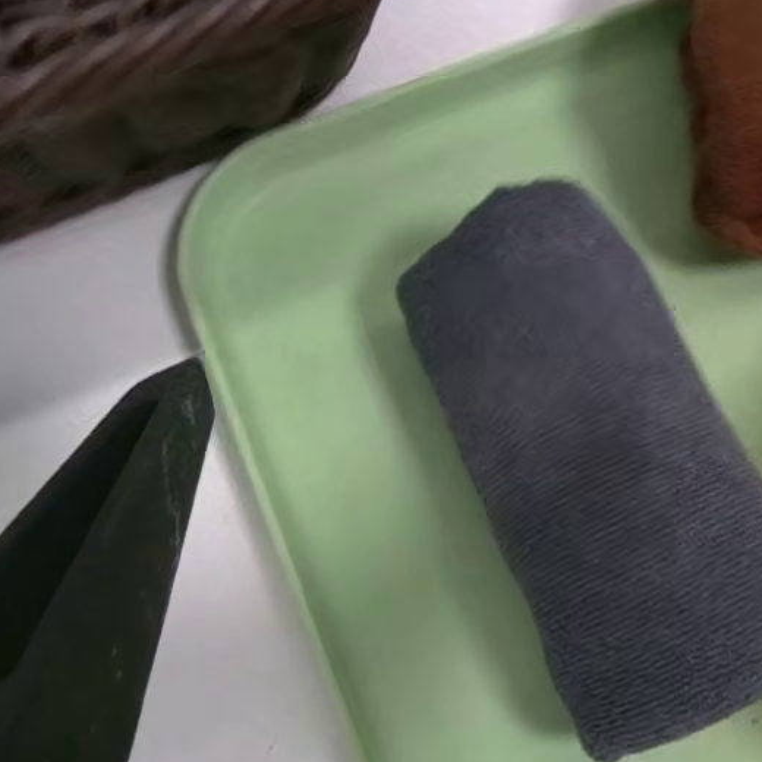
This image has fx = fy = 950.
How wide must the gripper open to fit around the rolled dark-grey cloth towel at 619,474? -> 5.3 cm
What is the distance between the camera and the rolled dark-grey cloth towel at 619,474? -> 18.6 cm
